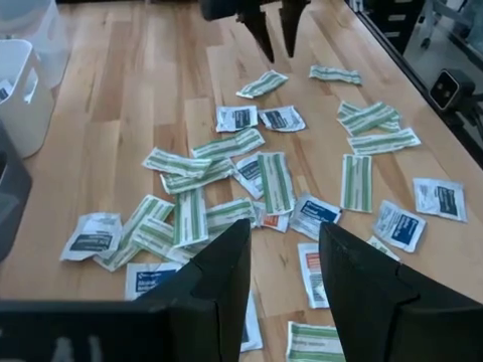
The distance between the lens and the green-and-white bandage strip at column 272, row 79 is 50 cm.
Width-wise, the white packet at column 398, row 226 comes in at 5 cm.
The white packet at column 398, row 226 appears at a camera distance of 35 cm.
